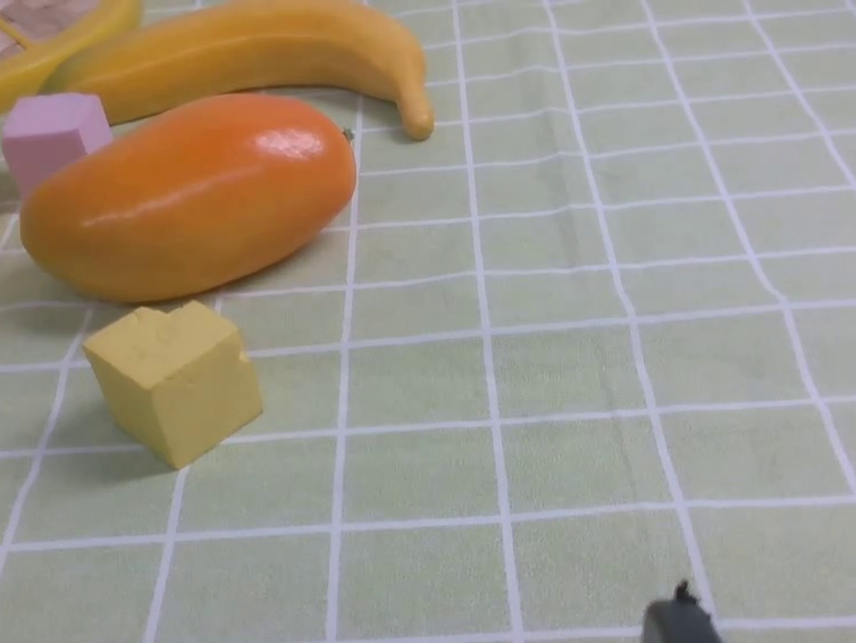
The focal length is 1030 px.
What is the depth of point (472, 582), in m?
0.279
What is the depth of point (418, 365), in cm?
34.6
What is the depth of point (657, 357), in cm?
33.6
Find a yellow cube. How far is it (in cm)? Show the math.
Location: (176, 377)
Endpoints: (138, 308), (216, 444)
Apparent size = √((216 − 138)² + (444 − 308)²) = 157 px
True size ≈ 4.9 cm
Depth = focal length × true size / apparent size = 1030 × 4.9 / 157 = 32.1 cm
